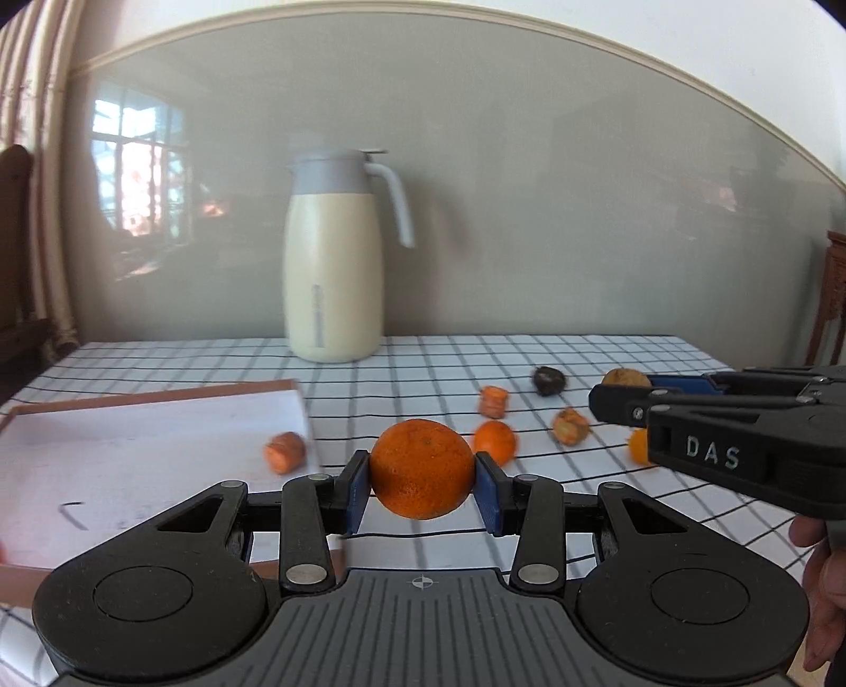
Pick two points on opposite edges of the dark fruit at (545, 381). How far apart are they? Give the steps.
Actual span ≈ 4.2 cm
Edge pixels: (531, 381), (567, 381)
Span in the image = 567 - 531 = 36 px
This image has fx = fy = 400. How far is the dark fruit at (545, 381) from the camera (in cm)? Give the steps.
Depth = focal length × actual span / span in the image = 400 × 4.2 / 36 = 46.7 cm
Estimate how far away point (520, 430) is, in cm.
37.8
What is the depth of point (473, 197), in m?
0.59
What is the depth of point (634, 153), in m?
0.58
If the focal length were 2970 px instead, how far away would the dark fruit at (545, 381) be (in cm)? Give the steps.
Depth = focal length × actual span / span in the image = 2970 × 4.2 / 36 = 346.5 cm
